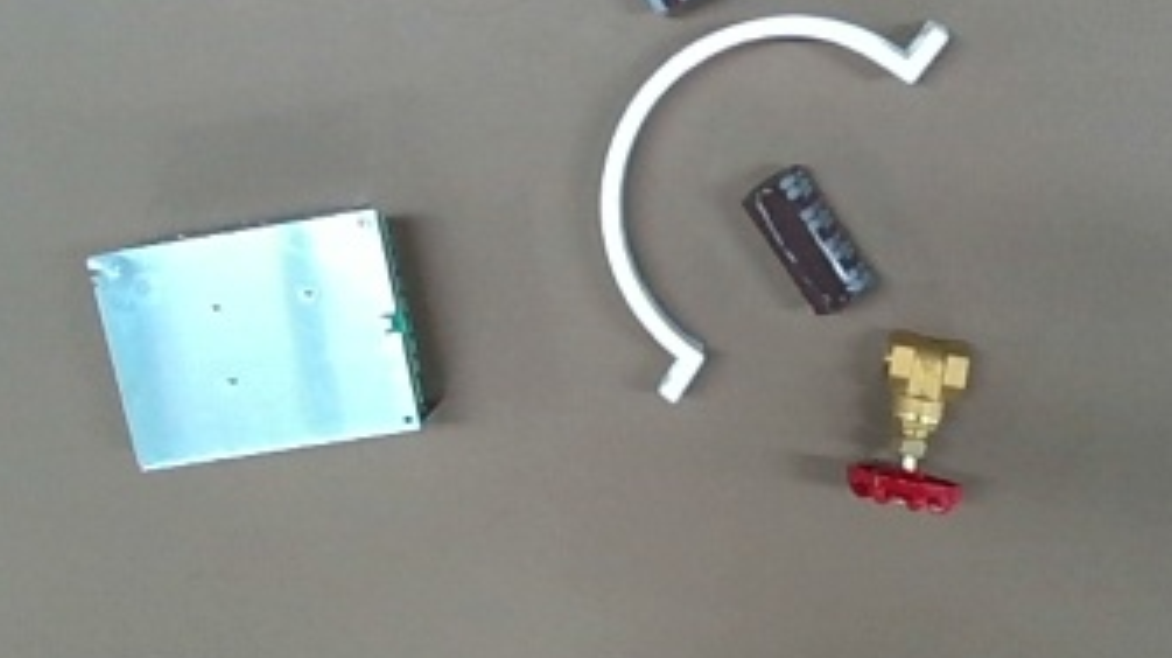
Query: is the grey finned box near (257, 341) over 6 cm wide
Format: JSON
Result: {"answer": true}
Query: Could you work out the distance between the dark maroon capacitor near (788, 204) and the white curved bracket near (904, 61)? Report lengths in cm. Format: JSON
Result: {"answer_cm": 7.7}
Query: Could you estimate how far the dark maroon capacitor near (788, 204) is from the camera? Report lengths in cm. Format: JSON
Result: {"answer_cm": 57.7}
